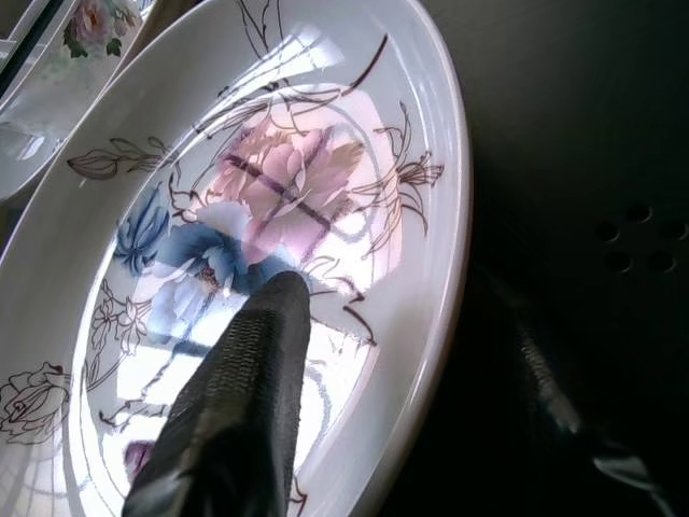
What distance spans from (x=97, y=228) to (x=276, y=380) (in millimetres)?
168

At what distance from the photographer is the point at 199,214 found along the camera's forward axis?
0.550 feet

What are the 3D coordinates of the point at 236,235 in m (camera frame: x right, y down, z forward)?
(-0.038, -0.007, 0.151)

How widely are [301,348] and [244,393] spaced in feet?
0.089

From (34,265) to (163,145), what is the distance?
7.5cm

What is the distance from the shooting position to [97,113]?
0.190m

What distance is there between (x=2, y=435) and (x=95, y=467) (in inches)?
1.73

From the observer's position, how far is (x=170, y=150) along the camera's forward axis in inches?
7.54

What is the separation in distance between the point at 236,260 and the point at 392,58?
0.080 meters

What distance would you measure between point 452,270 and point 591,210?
0.139 ft

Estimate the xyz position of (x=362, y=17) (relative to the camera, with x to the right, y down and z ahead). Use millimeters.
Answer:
(5, -68, 125)

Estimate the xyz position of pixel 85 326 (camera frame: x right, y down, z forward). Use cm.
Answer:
(-11.2, 3.1, 18.6)

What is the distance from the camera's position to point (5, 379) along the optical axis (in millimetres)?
172

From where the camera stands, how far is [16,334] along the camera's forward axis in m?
0.179

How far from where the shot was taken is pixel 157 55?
0.180 meters

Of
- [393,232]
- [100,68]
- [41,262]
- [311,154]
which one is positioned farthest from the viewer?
[100,68]

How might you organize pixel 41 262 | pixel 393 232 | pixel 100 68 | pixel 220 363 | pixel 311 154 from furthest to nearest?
pixel 100 68 > pixel 41 262 > pixel 311 154 > pixel 393 232 > pixel 220 363

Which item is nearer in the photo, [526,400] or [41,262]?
[526,400]

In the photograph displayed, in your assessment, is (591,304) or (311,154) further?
(311,154)

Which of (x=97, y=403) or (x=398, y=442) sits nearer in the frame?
(x=398, y=442)

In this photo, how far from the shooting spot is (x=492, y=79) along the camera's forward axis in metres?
0.112

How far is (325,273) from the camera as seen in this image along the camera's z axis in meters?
0.124

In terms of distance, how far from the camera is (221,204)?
162mm
